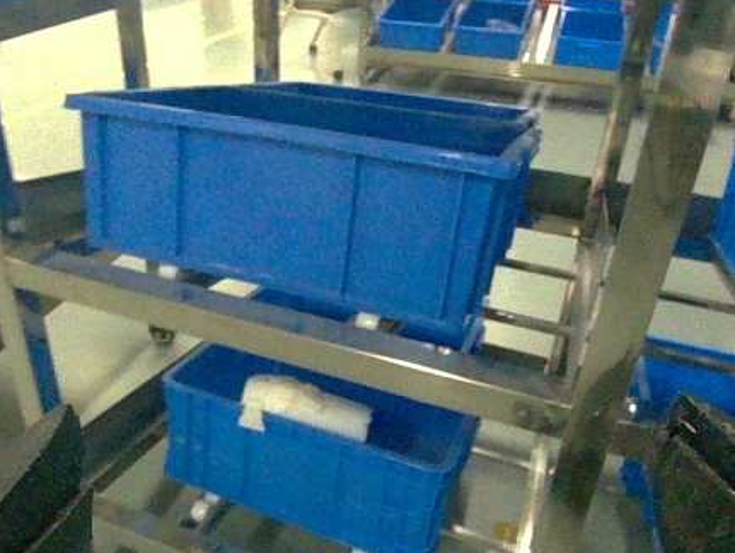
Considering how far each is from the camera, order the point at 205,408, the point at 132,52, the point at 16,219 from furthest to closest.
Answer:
1. the point at 132,52
2. the point at 205,408
3. the point at 16,219

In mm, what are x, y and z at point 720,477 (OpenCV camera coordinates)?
(45, 26, 91)

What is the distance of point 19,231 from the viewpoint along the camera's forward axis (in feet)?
2.50

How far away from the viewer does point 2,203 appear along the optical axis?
732 mm

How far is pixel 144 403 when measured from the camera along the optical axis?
3.787 feet

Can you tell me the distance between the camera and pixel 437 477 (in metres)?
0.86

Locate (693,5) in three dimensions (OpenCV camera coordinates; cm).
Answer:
(19.3, -16.1, 42.4)

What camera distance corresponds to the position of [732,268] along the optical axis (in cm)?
100.4

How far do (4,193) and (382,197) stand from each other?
16.62 inches

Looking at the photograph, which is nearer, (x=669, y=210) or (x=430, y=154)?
(x=669, y=210)

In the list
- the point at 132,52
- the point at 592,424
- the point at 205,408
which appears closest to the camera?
the point at 592,424

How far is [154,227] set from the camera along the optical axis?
0.73 metres

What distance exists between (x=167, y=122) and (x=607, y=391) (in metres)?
0.48

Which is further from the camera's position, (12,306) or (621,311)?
(12,306)

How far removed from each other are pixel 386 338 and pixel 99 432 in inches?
23.86

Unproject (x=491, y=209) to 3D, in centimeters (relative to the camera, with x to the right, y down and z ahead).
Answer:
(11.0, -6.0, 62.8)

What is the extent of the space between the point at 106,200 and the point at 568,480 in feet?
1.80

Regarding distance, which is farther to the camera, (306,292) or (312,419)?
(312,419)

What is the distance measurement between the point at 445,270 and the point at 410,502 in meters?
0.38

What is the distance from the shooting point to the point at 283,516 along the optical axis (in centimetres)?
95.8

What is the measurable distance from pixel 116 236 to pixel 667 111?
1.845 ft

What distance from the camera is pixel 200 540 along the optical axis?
36.53 inches

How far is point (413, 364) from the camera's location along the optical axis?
629 millimetres
